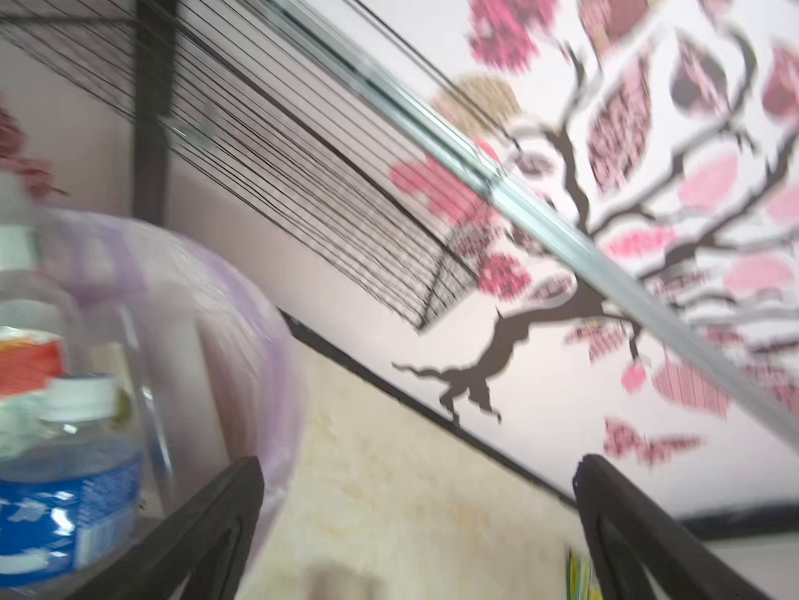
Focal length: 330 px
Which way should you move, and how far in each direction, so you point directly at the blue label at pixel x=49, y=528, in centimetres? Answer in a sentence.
You'd go 17.3 cm to the left and 8.0 cm down.
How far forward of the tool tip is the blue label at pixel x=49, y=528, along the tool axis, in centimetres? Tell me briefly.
Approximately 3.5 cm.
